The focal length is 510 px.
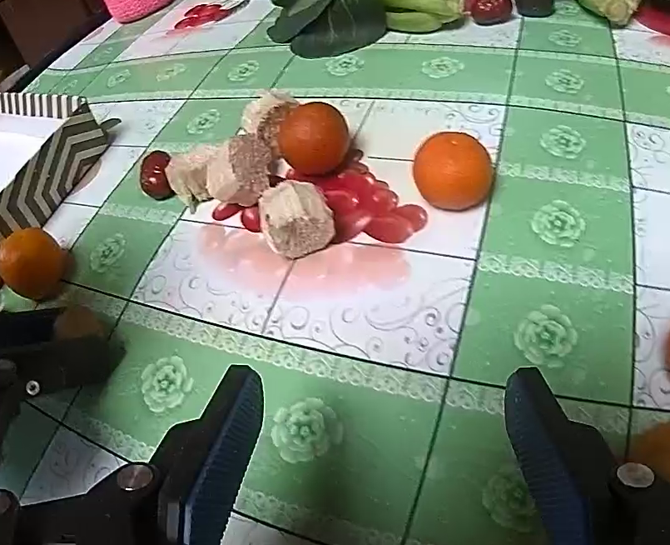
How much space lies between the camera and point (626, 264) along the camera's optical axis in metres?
0.163

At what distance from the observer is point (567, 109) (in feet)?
0.719

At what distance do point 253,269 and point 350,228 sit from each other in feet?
0.137

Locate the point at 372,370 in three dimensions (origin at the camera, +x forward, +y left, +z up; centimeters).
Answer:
(16.3, -1.2, -3.2)

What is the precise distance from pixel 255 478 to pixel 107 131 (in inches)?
10.01

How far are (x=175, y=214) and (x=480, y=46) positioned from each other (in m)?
0.194

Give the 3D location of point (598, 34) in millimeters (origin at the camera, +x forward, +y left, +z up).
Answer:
(259, -160, 145)

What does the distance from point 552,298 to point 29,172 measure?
10.24 inches

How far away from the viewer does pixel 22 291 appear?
0.692 feet

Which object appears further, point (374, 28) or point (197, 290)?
point (374, 28)

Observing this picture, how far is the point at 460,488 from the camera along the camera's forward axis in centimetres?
13.4

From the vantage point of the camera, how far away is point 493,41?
271 mm

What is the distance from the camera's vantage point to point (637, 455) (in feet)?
0.373

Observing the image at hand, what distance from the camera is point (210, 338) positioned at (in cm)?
18.6

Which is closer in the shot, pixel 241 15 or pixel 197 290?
pixel 197 290

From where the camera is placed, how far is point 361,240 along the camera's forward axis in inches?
7.78

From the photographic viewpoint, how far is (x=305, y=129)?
0.680ft

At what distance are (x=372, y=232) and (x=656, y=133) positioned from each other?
0.142 m

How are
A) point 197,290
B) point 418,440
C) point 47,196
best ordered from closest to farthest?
point 418,440
point 197,290
point 47,196

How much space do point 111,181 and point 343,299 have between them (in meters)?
0.168

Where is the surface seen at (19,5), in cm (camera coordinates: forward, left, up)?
(124.6, 103.4, 82.1)

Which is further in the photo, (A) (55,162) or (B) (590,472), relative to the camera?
(A) (55,162)

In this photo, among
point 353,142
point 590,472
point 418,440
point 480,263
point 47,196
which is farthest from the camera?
point 47,196
